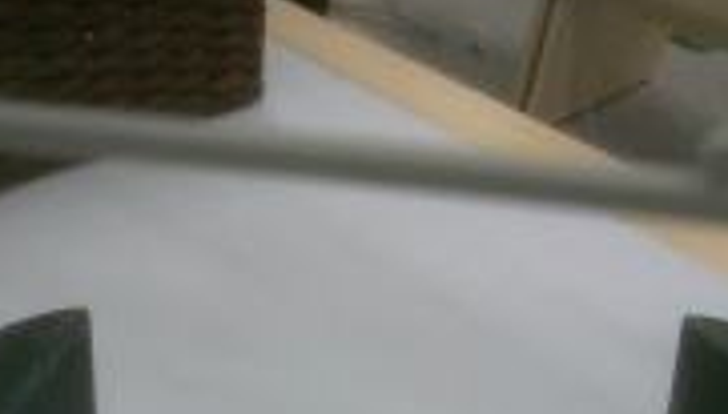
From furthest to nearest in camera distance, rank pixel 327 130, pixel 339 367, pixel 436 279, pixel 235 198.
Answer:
pixel 327 130
pixel 235 198
pixel 436 279
pixel 339 367

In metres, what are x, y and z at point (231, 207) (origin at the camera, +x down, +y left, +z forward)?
(0.001, 0.064, 0.416)

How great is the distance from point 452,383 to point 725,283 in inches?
6.30

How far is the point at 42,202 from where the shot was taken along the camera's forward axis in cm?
39.9

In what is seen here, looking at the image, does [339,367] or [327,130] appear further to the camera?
[327,130]

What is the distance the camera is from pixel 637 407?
336 millimetres

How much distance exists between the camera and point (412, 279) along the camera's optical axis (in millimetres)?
386

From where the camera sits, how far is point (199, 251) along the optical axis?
38.3cm

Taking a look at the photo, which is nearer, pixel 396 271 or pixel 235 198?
pixel 396 271

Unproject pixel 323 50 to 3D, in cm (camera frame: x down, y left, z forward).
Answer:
(-10.5, 2.9, 61.1)

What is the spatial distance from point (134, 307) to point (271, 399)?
7.4 centimetres

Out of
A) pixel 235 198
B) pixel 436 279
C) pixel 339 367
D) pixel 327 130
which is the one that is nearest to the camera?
pixel 339 367

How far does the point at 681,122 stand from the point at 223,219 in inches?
76.00

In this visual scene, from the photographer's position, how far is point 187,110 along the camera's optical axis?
470mm

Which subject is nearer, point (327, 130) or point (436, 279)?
point (436, 279)

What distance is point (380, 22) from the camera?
241.1cm

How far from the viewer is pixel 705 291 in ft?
1.336

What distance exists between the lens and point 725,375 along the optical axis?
0.096 m

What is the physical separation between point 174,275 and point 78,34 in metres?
0.123

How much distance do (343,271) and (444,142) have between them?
0.140 metres

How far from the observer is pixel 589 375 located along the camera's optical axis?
34.8cm

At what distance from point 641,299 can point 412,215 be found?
0.367 feet

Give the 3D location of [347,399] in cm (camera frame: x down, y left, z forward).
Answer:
(7.2, 0.6, 31.9)
